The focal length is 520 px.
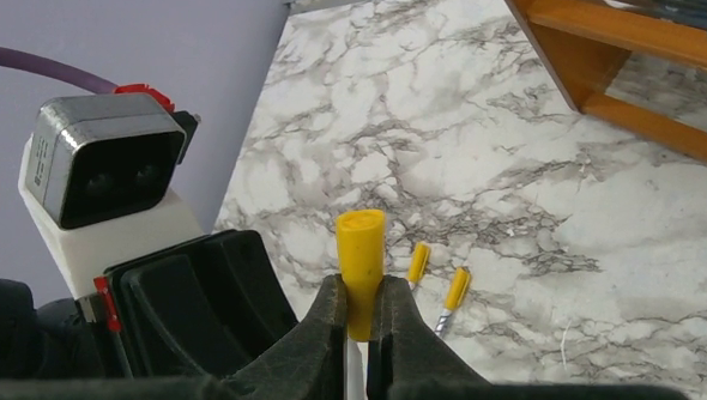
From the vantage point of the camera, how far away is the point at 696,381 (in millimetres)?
350

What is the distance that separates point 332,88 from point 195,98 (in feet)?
0.722

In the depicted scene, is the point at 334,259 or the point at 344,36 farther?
the point at 344,36

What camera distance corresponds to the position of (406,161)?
0.592 meters

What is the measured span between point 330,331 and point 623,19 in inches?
12.02

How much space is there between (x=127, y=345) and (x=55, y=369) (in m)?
0.075

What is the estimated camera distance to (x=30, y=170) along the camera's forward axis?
0.183 metres

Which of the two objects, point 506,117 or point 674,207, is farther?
point 506,117

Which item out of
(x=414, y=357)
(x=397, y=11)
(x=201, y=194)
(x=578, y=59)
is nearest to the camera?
(x=414, y=357)

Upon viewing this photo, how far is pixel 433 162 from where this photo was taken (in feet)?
1.863

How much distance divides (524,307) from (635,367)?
0.102m

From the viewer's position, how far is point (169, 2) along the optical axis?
29.97 inches

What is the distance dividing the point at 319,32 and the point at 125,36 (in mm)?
262

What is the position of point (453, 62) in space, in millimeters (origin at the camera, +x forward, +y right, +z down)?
(599, 117, -158)

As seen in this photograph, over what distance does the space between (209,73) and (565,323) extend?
0.629 m

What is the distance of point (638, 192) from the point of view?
42.1 cm

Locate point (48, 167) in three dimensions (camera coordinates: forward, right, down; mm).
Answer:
(176, -98, -10)

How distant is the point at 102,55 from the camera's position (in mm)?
699

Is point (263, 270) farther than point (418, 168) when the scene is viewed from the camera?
No

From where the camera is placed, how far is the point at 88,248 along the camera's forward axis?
188 millimetres

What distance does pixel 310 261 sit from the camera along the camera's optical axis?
0.632 metres

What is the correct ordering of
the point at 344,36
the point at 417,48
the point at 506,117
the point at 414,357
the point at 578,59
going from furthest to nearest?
the point at 344,36 > the point at 417,48 > the point at 506,117 > the point at 578,59 > the point at 414,357

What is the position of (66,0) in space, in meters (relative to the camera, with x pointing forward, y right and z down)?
(0.665, -0.347, -0.242)
